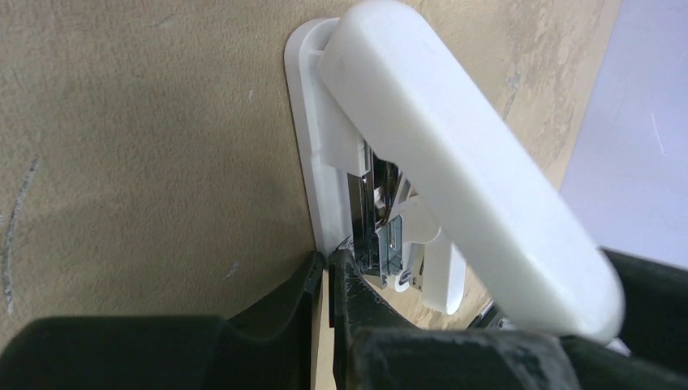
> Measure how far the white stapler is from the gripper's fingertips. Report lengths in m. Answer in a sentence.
The white stapler is 0.069 meters away.
